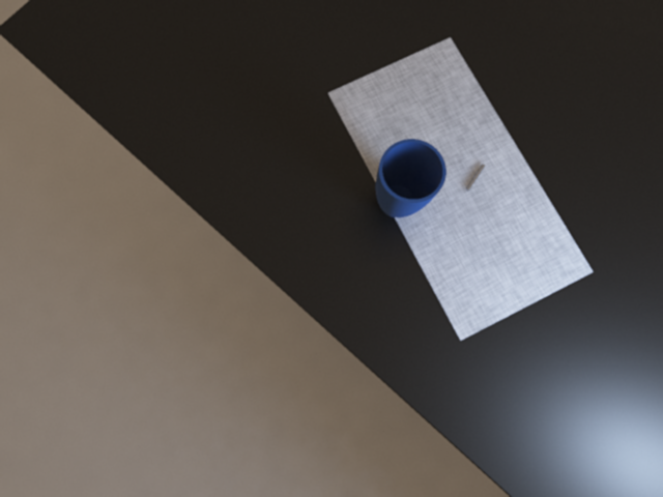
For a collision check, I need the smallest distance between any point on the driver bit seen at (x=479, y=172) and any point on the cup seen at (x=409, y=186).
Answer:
2.8 inches
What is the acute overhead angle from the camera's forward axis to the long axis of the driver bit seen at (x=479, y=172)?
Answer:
35 deg
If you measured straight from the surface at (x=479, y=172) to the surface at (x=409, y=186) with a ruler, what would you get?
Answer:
4.0 inches
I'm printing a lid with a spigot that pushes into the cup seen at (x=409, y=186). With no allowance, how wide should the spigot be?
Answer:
2.6 inches
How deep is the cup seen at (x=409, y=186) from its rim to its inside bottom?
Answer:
4.4 inches
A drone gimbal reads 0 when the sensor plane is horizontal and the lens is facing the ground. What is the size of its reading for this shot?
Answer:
10 deg
